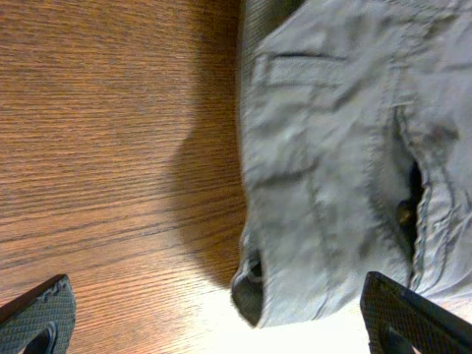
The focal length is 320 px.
Prompt: What move in the plane normal to the approach direction makes the tool tip face the cloth located at (388, 82) head-on? No need to be exact.
Response: right by 99 mm, then up by 41 mm

Prompt: fingertips to the cloth located at (388, 82), forward component along the tool axis only? No need to be exact.
Response: 120 mm

